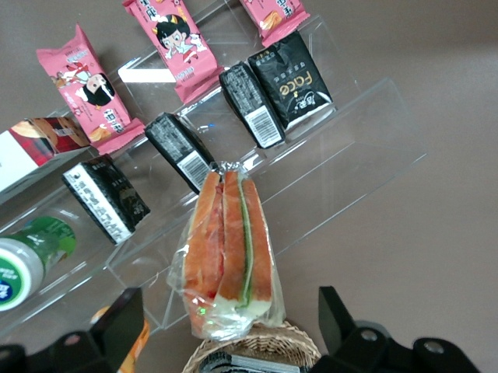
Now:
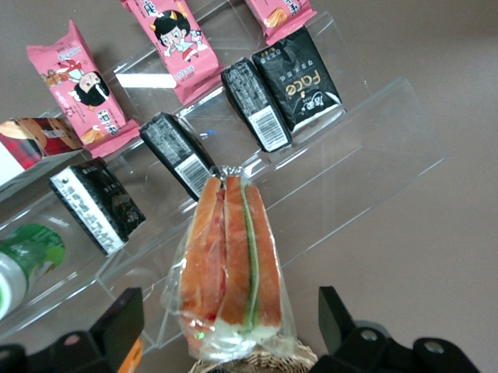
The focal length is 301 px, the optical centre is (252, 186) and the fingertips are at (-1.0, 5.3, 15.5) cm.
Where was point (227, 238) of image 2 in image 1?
[225, 227]
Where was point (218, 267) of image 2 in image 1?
[217, 251]
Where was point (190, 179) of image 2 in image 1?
[191, 173]
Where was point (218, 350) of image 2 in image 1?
[218, 327]
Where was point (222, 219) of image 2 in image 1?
[220, 210]
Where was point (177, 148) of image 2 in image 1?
[179, 145]
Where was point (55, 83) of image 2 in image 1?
[64, 84]
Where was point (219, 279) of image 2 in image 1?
[218, 261]
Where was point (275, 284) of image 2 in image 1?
[267, 266]
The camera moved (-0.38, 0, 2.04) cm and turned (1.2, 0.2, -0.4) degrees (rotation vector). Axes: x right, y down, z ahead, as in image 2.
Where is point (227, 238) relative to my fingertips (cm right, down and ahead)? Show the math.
Match in image 1: (225, 227)
Lens distortion: small
With the camera's turn undone = (225, 227) rotated by (-1.2, -0.2, 0.4) degrees = (224, 233)
Shift in y = 233 − 238 = -5 px, too small to triangulate
Estimated depth ≈ 17.2 cm
Right of the camera = (x − centre x) × depth ÷ focal length = (227 − 252) × 17.2 ÷ 301 = -1.4 cm
Down from the camera = (y − centre y) × depth ÷ focal length = (238 − 186) × 17.2 ÷ 301 = 3.0 cm
From the fingertips = (right, down, depth) − fingertips = (-1.4, 3.0, 17.2) − (-1.0, 5.3, 15.5) = (-0.4, -2.3, 1.7) cm
Between the fingers? no
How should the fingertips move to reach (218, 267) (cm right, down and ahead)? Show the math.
Match in image 1: (217, 251)
Lens distortion: small
With the camera's turn undone = (217, 251) rotated by (-1.2, -0.2, 0.4) degrees = (215, 257)
Shift in y = 257 − 267 = -10 px
Pixels from centre = 257 − 186 = 71 px
Depth = (focal length × move down − pixels from centre × move ahead) ÷ shift = (301 × 0 − 71 × 2.04) ÷ (-10) = (0 − 144.84) ÷ (-10) = -144.84 ÷ (-10) = 14.5 cm
Right of the camera = (x − centre x) × depth ÷ focal length = (218 − 252) × 14.5 ÷ 301 = -1.6 cm
Down from the camera = (y − centre y) × depth ÷ focal length = (267 − 186) × 14.5 ÷ 301 = 3.9 cm
From the fingertips = (right, down, depth) − fingertips = (-1.6, 3.9, 14.5) − (-1.0, 5.3, 15.5) = (-0.6, -1.4, -1.0) cm
Between the fingers? maybe
